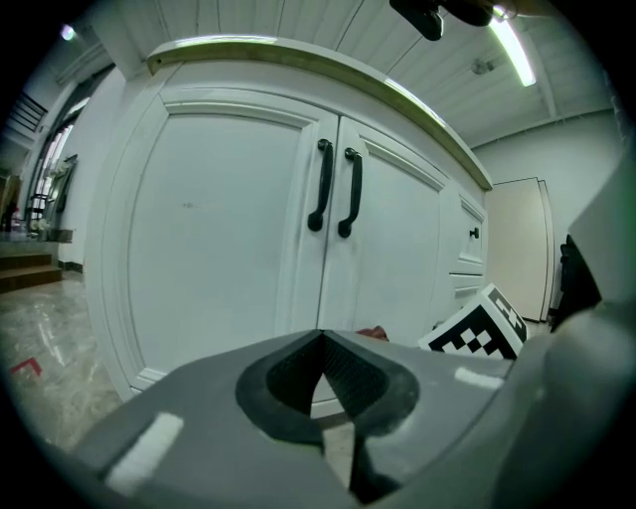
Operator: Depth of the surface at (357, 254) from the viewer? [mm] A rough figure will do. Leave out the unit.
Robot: 186
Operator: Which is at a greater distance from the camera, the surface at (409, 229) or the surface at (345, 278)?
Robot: surface at (409, 229)
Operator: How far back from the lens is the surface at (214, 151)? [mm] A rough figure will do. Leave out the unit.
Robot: 131
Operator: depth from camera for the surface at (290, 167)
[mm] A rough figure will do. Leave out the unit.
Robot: 162
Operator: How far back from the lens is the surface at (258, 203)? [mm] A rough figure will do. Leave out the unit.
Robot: 152
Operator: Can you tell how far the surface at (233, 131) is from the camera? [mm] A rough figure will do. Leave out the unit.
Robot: 136
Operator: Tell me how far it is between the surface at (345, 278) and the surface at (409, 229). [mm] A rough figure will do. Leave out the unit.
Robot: 143
